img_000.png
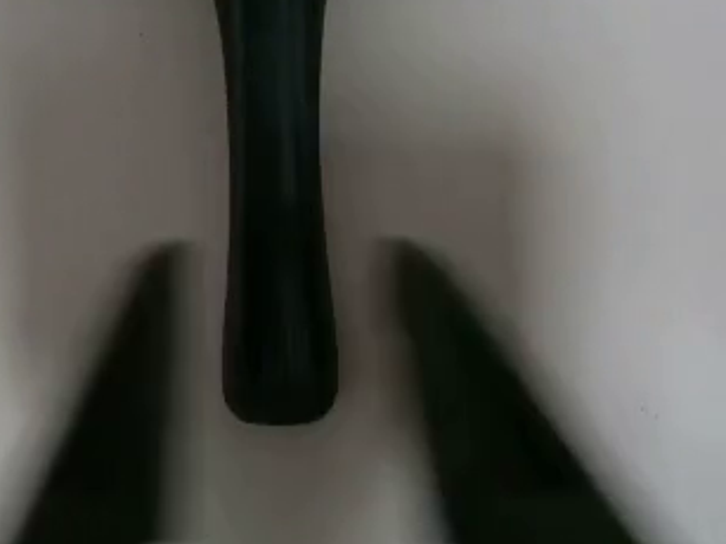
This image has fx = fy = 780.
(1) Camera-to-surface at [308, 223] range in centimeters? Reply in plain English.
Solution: The surface at [308, 223] sits about 14.8 cm away.
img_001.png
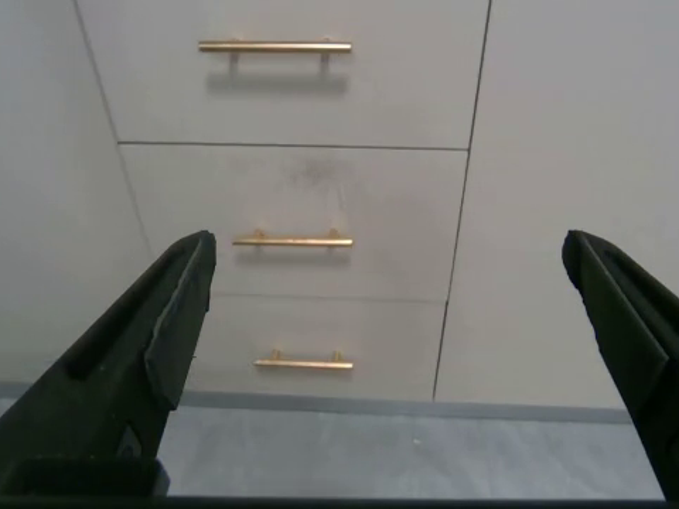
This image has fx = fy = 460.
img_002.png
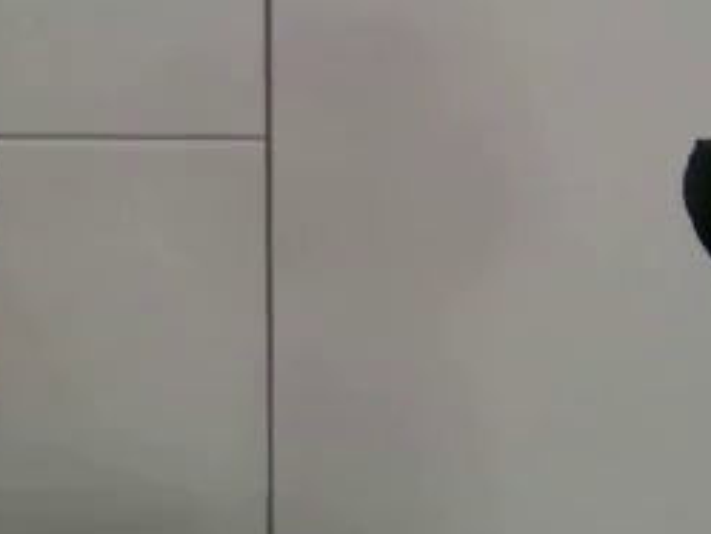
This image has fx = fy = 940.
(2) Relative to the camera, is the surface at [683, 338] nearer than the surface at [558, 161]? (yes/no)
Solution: No
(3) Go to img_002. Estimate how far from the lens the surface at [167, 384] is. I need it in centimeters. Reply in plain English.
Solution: Around 47.4 cm.
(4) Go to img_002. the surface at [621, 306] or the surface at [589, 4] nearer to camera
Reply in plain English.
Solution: The surface at [589, 4] is closest.
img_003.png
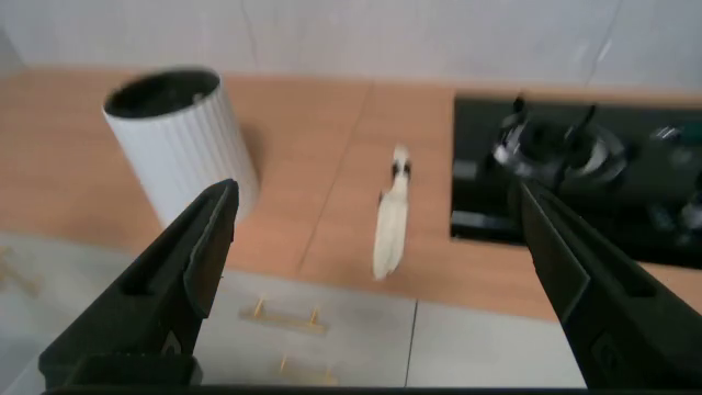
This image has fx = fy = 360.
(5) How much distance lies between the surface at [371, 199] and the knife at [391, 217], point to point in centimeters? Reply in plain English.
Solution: About 6.0 cm apart.
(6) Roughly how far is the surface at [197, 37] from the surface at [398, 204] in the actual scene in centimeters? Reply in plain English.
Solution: My estimate is 73.1 cm.
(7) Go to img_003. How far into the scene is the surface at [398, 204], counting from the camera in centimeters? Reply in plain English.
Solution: Depth: 54.2 cm.
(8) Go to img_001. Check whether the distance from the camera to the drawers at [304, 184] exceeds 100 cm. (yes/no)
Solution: No
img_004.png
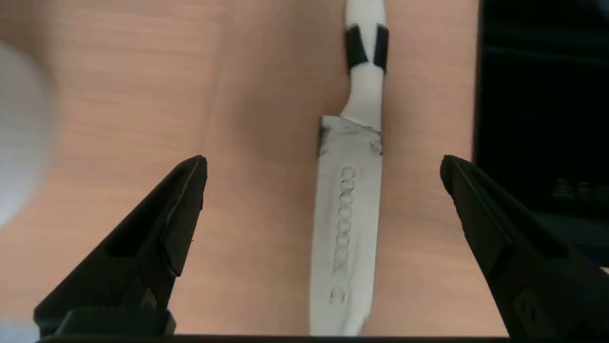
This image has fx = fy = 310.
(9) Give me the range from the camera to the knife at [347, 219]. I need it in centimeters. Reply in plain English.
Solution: The depth is 22.1 cm.
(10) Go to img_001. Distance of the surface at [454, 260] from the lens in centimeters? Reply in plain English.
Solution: Approximately 64.4 cm.
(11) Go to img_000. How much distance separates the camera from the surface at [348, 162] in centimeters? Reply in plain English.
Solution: 16.3 cm.
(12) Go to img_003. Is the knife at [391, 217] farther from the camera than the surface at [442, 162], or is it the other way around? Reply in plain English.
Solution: The surface at [442, 162], by depth.
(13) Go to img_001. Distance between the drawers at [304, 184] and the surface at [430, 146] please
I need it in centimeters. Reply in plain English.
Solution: Straight line: 16.0 cm.
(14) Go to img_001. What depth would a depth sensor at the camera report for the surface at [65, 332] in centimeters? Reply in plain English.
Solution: Depth: 77.2 cm.
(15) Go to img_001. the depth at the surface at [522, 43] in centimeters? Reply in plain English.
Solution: Somewhere near 46.8 cm.
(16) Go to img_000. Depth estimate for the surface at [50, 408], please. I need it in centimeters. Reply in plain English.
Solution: That's 16.2 cm.
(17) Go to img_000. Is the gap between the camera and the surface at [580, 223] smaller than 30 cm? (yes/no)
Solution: Yes
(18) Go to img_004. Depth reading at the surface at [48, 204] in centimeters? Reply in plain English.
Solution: About 23.8 cm.
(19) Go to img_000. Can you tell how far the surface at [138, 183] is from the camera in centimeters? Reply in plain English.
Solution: Looks like 16.1 cm.
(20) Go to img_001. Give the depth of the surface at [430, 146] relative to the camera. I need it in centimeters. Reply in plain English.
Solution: Roughly 54.1 cm.
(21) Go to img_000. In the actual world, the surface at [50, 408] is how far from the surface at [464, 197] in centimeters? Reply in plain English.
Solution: About 10.1 cm apart.
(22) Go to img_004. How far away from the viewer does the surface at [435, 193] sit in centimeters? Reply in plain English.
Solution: Maybe 23.9 cm.
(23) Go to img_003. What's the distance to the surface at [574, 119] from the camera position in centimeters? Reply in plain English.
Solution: Maybe 67.5 cm.
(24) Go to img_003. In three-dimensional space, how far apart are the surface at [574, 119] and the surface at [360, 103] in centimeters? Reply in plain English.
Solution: About 42.0 cm apart.
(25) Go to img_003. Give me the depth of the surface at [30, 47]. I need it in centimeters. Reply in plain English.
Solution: About 104.5 cm from the camera.
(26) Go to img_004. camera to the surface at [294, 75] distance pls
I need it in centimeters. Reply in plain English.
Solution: About 26.2 cm.
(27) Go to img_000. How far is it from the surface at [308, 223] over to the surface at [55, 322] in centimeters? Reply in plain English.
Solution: Straight line: 6.1 cm.
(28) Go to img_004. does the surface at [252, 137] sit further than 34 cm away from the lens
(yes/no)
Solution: No
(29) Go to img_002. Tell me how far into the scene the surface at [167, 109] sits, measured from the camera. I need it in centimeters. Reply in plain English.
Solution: It's 36.6 cm away.
